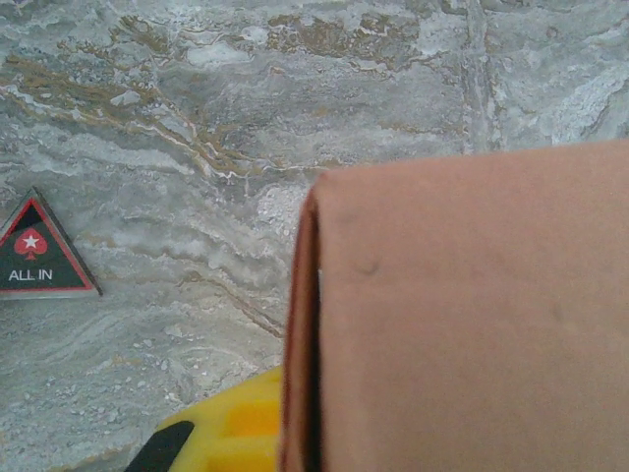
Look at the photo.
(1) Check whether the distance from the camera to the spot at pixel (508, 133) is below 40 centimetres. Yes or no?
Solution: Yes.
